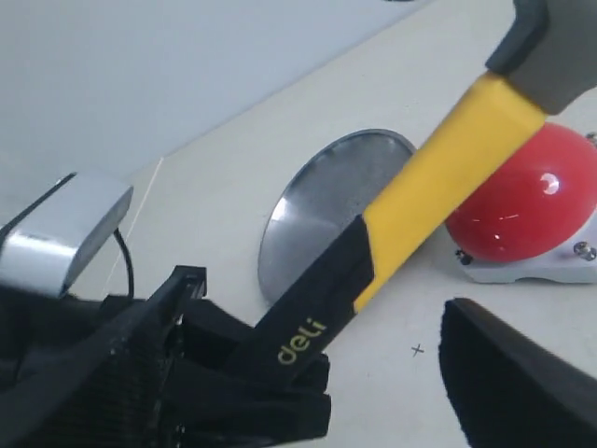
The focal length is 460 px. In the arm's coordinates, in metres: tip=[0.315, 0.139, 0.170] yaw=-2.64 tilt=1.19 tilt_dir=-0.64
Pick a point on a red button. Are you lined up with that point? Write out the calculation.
Red button: pixel (537, 200)
Spot straight below the gripper: (578, 444)
Error right in the picture ≈ 0.034 m (measured in the arm's xy plane; from this camera angle, the point appears left of the landing spot)
Error up in the picture ≈ 0.108 m
Picture right, in the arm's axes = (cos(yaw), sin(yaw)) = (cos(-2.64), sin(-2.64)) = (-0.877, -0.481)
Picture up, in the arm's axes = (-sin(yaw), cos(yaw)) = (0.481, -0.877)
Move = error right * picture right + error up * picture up = 0.034 * (-0.877, -0.481) + 0.108 * (0.481, -0.877) = (0.022, -0.111) m
Target = tip + move = (0.315, 0.139) + (0.022, -0.111) = (0.337, 0.028) m
Distance to move = sqrt(0.022^2 + (-0.111)^2) = 0.113 m
Lined up (within 0.02 m)? 0.113 >= 0.02, so no
